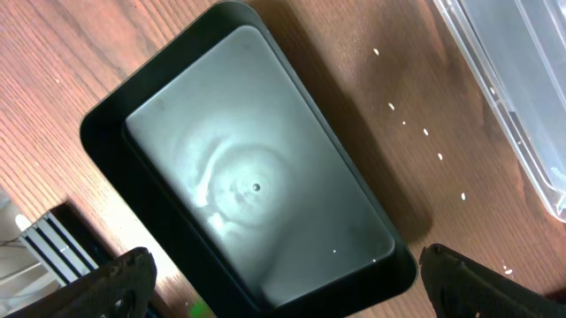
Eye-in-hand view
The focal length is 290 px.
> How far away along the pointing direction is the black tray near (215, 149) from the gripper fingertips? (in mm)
177mm more.
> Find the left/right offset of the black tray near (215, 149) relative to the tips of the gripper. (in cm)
6.5cm left, roughly.
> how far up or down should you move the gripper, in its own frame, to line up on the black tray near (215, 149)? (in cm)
It's 3.9cm down.
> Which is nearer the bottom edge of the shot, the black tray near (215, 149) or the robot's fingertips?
The robot's fingertips are nearer the bottom of the shot than the black tray near (215, 149).
